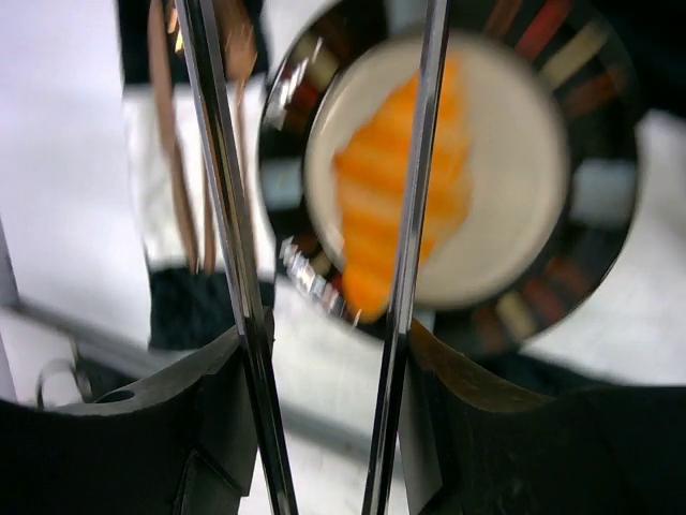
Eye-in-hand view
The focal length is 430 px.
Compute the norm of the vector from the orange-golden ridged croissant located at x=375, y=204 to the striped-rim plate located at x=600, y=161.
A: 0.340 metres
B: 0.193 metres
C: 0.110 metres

C

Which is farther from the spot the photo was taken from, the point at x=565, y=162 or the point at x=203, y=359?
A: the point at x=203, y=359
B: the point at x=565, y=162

B

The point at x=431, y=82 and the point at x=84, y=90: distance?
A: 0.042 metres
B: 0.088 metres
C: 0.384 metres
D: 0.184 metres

C

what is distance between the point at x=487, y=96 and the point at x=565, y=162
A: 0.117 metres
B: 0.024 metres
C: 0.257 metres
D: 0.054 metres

D

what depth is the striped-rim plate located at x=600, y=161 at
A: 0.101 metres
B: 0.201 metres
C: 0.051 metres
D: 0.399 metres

B

